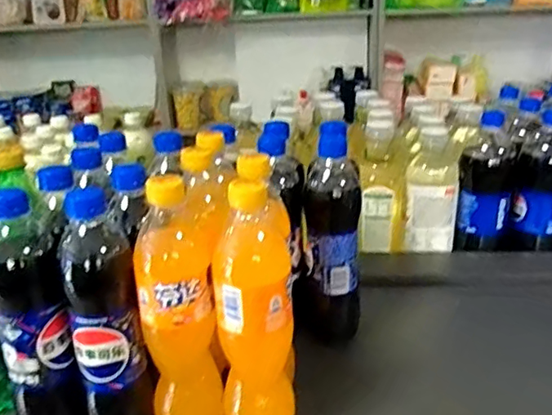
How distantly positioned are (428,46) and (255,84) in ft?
2.095

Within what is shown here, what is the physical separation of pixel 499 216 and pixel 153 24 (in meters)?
1.454

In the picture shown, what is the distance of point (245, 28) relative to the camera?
194.8 cm

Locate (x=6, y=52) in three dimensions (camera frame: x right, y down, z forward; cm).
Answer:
(-102.0, -58.6, 207.3)

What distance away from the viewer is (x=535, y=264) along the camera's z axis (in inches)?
31.48

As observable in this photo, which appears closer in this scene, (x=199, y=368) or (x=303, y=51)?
(x=199, y=368)

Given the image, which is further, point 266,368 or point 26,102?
point 26,102

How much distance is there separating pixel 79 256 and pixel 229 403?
7.06 inches

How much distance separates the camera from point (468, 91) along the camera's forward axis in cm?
188.1

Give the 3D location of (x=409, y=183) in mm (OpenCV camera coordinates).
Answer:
(190, -34, 778)

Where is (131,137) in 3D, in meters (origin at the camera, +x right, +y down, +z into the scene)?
(-0.262, -0.126, 0.988)

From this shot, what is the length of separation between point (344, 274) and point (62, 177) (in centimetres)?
30.2

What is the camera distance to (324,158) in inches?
22.87

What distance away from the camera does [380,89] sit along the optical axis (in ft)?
6.278

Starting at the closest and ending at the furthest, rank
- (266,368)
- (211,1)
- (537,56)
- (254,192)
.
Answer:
(254,192), (266,368), (211,1), (537,56)

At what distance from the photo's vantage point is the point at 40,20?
1970 millimetres

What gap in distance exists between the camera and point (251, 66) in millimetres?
2011

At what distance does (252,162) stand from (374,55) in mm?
1566

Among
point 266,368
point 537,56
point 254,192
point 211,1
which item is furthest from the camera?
point 537,56

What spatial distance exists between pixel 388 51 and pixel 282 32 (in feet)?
1.249

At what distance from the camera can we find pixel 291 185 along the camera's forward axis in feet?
1.942

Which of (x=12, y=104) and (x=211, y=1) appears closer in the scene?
(x=211, y=1)

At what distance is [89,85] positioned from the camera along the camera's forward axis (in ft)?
7.048
